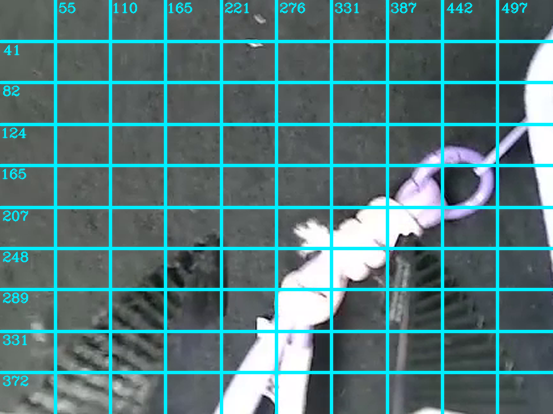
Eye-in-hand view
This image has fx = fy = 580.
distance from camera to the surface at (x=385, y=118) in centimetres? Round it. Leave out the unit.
17

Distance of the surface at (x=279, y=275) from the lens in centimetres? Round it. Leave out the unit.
20

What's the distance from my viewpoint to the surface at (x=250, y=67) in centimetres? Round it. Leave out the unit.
18

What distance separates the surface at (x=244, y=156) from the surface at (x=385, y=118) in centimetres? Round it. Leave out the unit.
5

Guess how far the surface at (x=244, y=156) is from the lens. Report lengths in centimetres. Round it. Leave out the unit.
19

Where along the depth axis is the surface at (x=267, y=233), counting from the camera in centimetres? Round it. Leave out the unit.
19

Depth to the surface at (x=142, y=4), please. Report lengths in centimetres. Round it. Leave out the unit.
19

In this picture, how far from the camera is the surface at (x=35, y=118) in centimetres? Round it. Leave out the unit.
21

